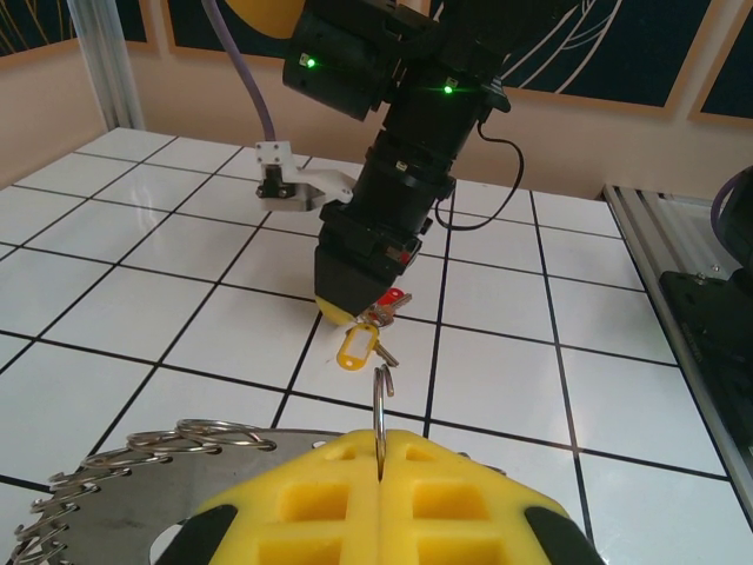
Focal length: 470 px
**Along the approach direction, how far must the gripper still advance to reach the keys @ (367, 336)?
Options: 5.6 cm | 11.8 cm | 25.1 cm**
25.1 cm

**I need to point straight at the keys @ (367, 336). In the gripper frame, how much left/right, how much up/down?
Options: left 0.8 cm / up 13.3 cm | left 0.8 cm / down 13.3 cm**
left 0.8 cm / down 13.3 cm

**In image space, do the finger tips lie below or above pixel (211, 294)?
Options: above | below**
below

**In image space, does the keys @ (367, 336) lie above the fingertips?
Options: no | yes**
yes

